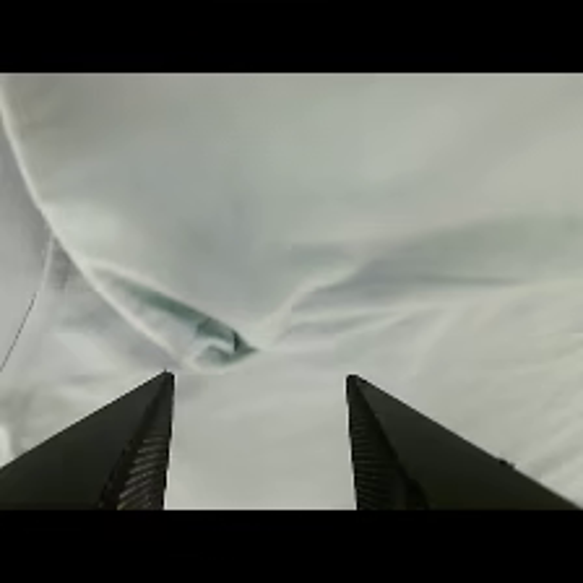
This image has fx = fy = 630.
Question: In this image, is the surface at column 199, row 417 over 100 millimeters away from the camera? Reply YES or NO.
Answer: YES

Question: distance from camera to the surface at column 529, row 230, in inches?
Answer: Maybe 8.8 inches.

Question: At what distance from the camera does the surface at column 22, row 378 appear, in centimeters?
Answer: Estimated at 20.8 centimeters.

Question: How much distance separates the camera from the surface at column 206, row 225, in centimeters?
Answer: The surface at column 206, row 225 sits about 18.4 centimeters away.

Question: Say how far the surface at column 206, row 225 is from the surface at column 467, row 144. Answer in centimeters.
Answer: Just about 8.3 centimeters.

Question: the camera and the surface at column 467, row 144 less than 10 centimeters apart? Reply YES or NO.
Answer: NO

